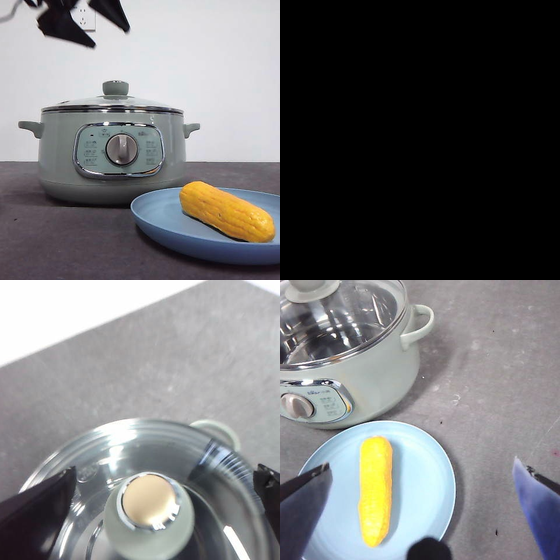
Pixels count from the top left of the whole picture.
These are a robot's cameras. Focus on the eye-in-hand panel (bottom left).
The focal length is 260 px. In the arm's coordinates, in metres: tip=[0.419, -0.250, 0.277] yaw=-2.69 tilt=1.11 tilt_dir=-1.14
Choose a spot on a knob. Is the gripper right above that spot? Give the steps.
Knob: pixel (149, 514)
Going straight down, the gripper lands at: (163, 538)
Error right in the picture ≈ -0.010 m
Error up in the picture ≈ 0.008 m
Picture right, in the arm's axes = (cos(yaw), sin(yaw)) = (cos(-2.69), sin(-2.69)) = (-0.900, -0.436)
Picture up, in the arm's axes = (-sin(yaw), cos(yaw)) = (0.436, -0.900)
Move = error right · picture right + error up · picture up = -0.010 · (-0.900, -0.436) + 0.008 · (0.436, -0.900) = (0.012, -0.003) m
Goal = tip + move = (0.419, -0.250) + (0.012, -0.003) = (0.431, -0.253) m
Length of the move = √(0.012² + (-0.003)²) = 0.012 m
Lined up (within 0.02 m)? 0.012 < 0.02, so yes
